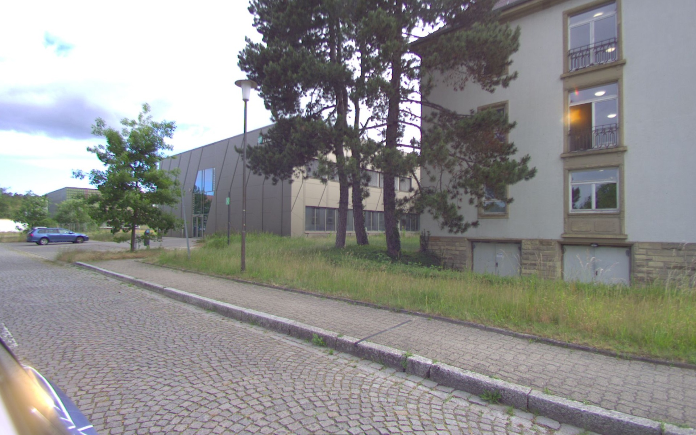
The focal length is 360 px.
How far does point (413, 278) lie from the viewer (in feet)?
33.6

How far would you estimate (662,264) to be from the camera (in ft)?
45.3

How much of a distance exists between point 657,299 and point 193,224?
40710 millimetres

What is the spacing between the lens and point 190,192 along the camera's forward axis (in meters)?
41.4

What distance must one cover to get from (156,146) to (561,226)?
20045 mm

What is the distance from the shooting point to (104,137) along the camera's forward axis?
1821 centimetres

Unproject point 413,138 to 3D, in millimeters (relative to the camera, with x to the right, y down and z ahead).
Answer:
(2602, -2787, 13318)

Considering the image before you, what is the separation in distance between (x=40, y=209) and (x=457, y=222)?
47243 millimetres

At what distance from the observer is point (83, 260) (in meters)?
15.4

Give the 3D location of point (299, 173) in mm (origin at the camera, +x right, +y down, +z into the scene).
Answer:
(-1749, -1712, 14765)

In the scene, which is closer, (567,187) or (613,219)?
(613,219)

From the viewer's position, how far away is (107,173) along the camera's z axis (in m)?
18.4

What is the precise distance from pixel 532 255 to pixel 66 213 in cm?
8461

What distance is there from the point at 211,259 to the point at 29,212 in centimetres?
4060

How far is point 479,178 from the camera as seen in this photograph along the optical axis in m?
13.2

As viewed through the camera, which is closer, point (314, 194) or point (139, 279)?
point (139, 279)

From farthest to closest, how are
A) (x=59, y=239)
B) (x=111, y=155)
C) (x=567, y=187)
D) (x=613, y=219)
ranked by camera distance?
(x=59, y=239) → (x=111, y=155) → (x=567, y=187) → (x=613, y=219)

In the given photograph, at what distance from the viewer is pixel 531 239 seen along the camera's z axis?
55.6 ft

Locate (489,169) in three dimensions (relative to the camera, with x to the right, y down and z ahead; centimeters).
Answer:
(534, -167, 1315)

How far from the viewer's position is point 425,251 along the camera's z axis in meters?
20.6

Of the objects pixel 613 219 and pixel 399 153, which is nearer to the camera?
pixel 399 153

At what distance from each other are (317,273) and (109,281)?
22.1 feet

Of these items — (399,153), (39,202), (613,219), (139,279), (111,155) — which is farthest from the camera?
(39,202)
